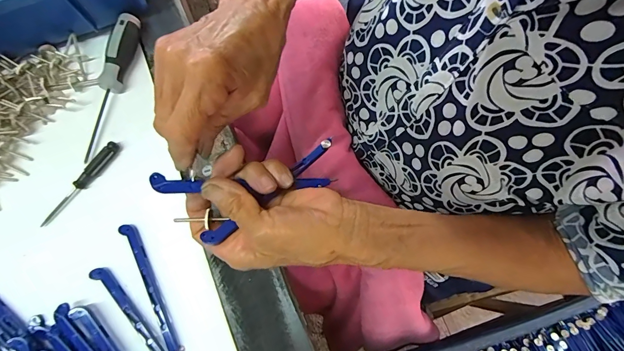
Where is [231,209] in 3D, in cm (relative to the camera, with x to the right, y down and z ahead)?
(-5.2, 2.2, 21.3)

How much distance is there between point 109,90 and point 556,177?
0.381 meters

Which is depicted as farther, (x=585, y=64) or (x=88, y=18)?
(x=88, y=18)

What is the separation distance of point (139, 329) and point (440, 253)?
24.0 cm

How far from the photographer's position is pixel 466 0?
0.193 metres

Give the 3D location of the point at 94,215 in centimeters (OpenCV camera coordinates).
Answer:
(-19.4, 3.5, 29.3)

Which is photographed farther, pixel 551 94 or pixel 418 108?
pixel 418 108

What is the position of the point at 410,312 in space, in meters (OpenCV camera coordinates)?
(0.105, 0.147, 0.353)

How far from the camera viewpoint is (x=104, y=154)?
11.72 inches

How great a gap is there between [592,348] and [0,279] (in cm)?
60.3

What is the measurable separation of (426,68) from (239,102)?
0.441ft

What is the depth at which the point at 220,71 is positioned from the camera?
0.174 metres

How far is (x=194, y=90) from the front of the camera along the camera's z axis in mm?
174

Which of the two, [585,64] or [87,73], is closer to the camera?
[585,64]

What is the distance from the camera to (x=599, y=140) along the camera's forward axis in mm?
185

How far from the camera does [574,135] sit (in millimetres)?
192

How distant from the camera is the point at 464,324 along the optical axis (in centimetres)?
47.6

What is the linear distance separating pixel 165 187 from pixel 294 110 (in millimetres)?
171

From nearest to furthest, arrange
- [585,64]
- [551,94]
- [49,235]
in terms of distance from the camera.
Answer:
[585,64]
[551,94]
[49,235]

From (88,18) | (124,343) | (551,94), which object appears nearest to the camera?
(551,94)

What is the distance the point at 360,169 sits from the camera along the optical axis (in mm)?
334

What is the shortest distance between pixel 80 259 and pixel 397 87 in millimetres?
305

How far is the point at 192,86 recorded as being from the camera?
173mm
